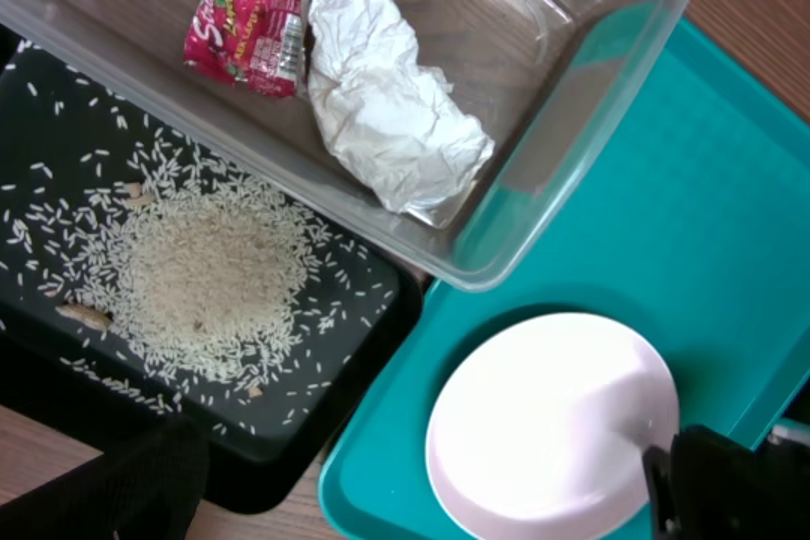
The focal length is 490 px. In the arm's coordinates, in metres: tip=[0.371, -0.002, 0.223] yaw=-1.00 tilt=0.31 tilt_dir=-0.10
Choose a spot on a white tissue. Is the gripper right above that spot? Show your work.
White tissue: pixel (414, 147)
Going straight down, the gripper lands at: (372, 249)
Error right in the picture ≈ 0.021 m
Error up in the picture ≈ 0.062 m
Picture right, in the arm's axes = (cos(yaw), sin(yaw)) = (cos(-1.00), sin(-1.00)) = (0.540, -0.841)
Picture up, in the arm's axes = (-sin(yaw), cos(yaw)) = (0.841, 0.540)
Move = error right × picture right + error up × picture up = 0.021 × (0.540, -0.841) + 0.062 × (0.841, 0.540) = (0.063, 0.016) m
New position = tip + move = (0.371, -0.002) + (0.063, 0.016) = (0.434, 0.014) m
Distance to move = √(0.063² + 0.016²) = 0.065 m
Lined up (within 0.02 m)? 0.065 ≥ 0.02, so no
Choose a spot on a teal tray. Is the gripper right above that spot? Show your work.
Teal tray: pixel (717, 240)
Going straight down, the gripper lands at: (372, 249)
Error right in the picture ≈ 0.253 m
Error up in the picture ≈ 0.002 m
Picture right, in the arm's axes = (cos(yaw), sin(yaw)) = (cos(-1.00), sin(-1.00)) = (0.540, -0.841)
Picture up, in the arm's axes = (-sin(yaw), cos(yaw)) = (0.841, 0.540)
Move = error right × picture right + error up × picture up = 0.253 × (0.540, -0.841) + 0.002 × (0.841, 0.540) = (0.138, -0.212) m
New position = tip + move = (0.371, -0.002) + (0.138, -0.212) = (0.509, -0.214) m
Distance to move = √(0.138² + (-0.212)²) = 0.253 m
Lined up (within 0.02 m)? 0.253 ≥ 0.02, so no
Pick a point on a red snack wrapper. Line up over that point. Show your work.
Red snack wrapper: pixel (245, 36)
Going straight down, the gripper lands at: (372, 249)
Error right in the picture ≈ -0.066 m
Error up in the picture ≈ 0.120 m
Picture right, in the arm's axes = (cos(yaw), sin(yaw)) = (cos(-1.00), sin(-1.00)) = (0.540, -0.841)
Picture up, in the arm's axes = (-sin(yaw), cos(yaw)) = (0.841, 0.540)
Move = error right × picture right + error up × picture up = -0.066 × (0.540, -0.841) + 0.120 × (0.841, 0.540) = (0.065, 0.120) m
New position = tip + move = (0.371, -0.002) + (0.065, 0.120) = (0.436, 0.118) m
Distance to move = √(0.065² + 0.120²) = 0.136 m
Lined up before moving (within 0.02 m)? 0.136 ≥ 0.02, so no
